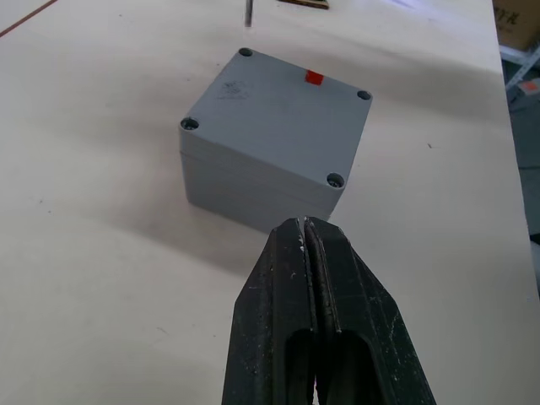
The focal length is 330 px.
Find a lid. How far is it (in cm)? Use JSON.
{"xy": [278, 110], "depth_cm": 15.6}
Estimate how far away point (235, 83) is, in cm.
16.2
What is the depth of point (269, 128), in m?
0.148
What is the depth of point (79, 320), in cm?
14.1
